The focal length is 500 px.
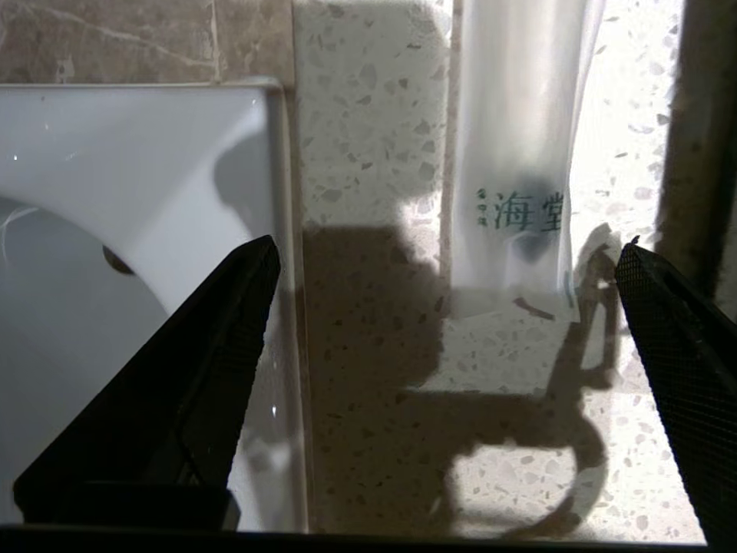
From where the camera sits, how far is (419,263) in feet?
0.460

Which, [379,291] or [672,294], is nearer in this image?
[672,294]

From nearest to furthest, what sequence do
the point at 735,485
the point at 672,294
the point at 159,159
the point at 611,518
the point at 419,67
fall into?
the point at 735,485 → the point at 672,294 → the point at 419,67 → the point at 611,518 → the point at 159,159

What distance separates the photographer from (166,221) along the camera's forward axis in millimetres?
456

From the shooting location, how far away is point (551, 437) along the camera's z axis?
0.149 m

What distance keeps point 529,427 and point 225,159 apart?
1.234ft

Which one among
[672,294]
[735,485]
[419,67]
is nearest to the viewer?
[735,485]

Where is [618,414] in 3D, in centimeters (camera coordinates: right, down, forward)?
(7.6, 4.2, 14.4)

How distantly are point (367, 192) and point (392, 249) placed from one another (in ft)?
0.056

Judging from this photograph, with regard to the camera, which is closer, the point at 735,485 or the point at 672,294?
the point at 735,485

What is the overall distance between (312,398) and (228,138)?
346 millimetres

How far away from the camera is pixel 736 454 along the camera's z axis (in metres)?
0.076

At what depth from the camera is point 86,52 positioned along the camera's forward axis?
0.534 metres

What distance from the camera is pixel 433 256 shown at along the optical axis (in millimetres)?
139

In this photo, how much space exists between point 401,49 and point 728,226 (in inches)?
3.78

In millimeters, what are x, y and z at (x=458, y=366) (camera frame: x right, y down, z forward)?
(27, 27, 147)

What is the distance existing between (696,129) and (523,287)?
2.36 inches

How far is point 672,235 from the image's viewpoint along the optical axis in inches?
5.07

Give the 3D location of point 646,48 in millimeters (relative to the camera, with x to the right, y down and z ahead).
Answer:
(69, -57, 118)

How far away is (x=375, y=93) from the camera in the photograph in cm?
13.0

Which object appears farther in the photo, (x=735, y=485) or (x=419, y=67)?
(x=419, y=67)

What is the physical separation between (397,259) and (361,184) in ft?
0.075

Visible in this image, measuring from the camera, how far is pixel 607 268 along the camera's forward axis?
0.134m
